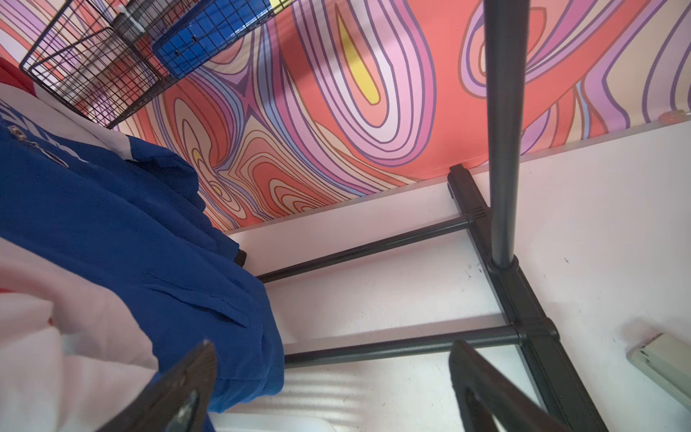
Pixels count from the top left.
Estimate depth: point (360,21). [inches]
~14.0 inches
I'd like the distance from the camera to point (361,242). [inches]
~19.4 inches
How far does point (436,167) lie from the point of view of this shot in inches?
~19.9 inches
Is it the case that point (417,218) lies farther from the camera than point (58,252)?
yes
